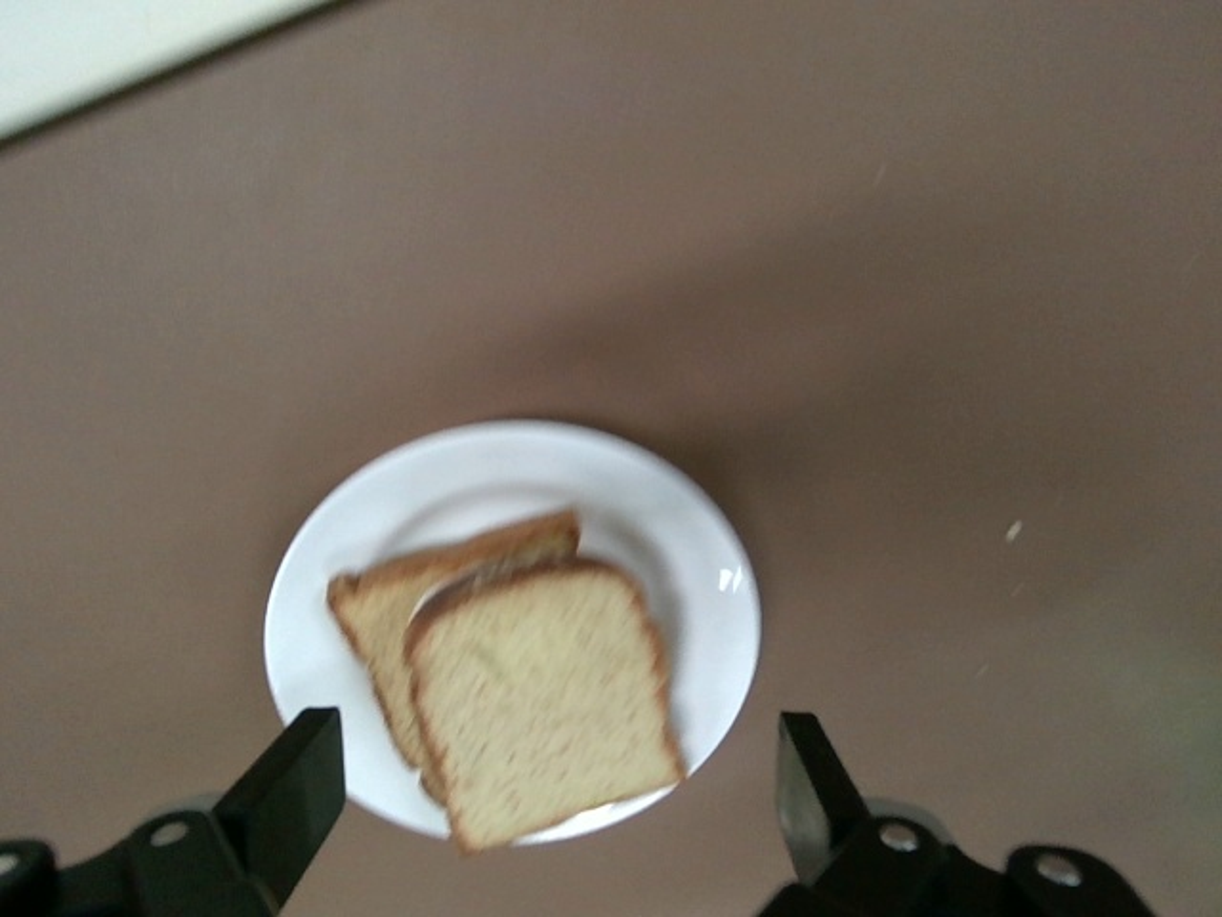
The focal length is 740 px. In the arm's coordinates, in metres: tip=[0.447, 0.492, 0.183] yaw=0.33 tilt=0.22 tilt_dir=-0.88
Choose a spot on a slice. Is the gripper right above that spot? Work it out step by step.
Slice: at (541, 673)
Spot straight below the gripper: (556, 478)
Gap right in the image ≈ -0.009 m
Gap up in the image ≈ -0.070 m
Image right, in the arm's axes = (cos(yaw), sin(yaw)) = (cos(0.33), sin(0.33)) = (0.946, 0.324)
Image up, in the arm's axes = (-sin(yaw), cos(yaw)) = (-0.324, 0.946)
Move = gap right × image right + gap up × image up = -0.009 × (0.946, 0.324) + (-0.070) × (-0.324, 0.946) = (0.014, -0.069) m
Target = tip + move = (0.447, 0.492) + (0.014, -0.069) = (0.461, 0.423) m
Distance to move = √(0.014² + (-0.069)²) = 0.070 m
Lined up (within 0.02 m)? 0.070 ≥ 0.02, so no
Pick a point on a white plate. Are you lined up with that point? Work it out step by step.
White plate: at (447, 486)
Spot straight below the gripper: (556, 478)
Gap right in the image ≈ -0.046 m
Gap up in the image ≈ 0.000 m
Image right, in the arm's axes = (cos(yaw), sin(yaw)) = (cos(0.33), sin(0.33)) = (0.946, 0.324)
Image up, in the arm's axes = (-sin(yaw), cos(yaw)) = (-0.324, 0.946)
Move = gap right × image right + gap up × image up = -0.046 × (0.946, 0.324) + 0.000 × (-0.324, 0.946) = (-0.044, -0.015) m
Target = tip + move = (0.447, 0.492) + (-0.044, -0.015) = (0.403, 0.477) m
Distance to move = √((-0.044)² + (-0.015)²) = 0.046 m
Lined up (within 0.02 m)? 0.046 ≥ 0.02, so no
